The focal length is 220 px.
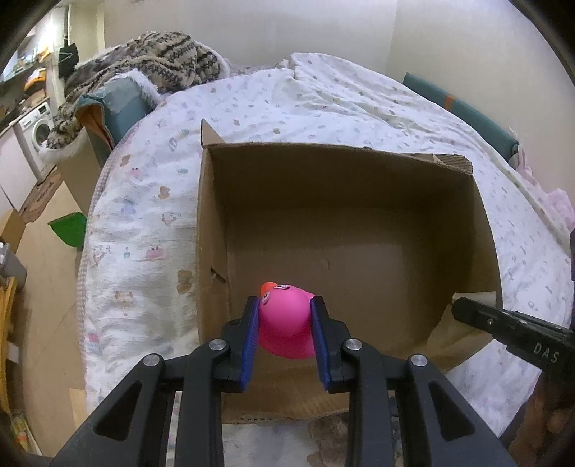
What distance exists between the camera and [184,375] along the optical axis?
64 millimetres

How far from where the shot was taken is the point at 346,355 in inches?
2.90

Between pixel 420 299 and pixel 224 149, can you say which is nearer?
pixel 224 149

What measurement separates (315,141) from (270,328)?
1.503 feet

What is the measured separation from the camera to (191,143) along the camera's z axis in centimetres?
38.2

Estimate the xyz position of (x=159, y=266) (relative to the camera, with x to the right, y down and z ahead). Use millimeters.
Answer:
(-148, 26, 231)

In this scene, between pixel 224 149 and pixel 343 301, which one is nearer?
pixel 224 149

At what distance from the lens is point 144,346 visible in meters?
0.182

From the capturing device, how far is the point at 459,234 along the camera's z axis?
0.211 meters

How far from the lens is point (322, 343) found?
0.271ft

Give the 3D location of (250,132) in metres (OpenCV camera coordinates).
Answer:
(-0.079, -0.262, 0.467)

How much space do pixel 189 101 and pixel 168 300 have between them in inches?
21.69

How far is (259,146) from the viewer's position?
0.476 ft

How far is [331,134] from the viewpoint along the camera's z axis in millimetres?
488

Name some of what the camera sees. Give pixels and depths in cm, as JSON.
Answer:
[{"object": "pink rubber duck", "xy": [286, 323], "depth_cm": 10.7}, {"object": "bed", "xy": [144, 223], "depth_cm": 25.8}, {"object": "open cardboard box", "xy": [345, 230], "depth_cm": 24.7}]

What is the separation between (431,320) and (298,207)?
0.718 ft

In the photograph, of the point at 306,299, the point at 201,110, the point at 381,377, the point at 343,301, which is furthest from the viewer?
the point at 201,110

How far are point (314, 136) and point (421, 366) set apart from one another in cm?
51.7
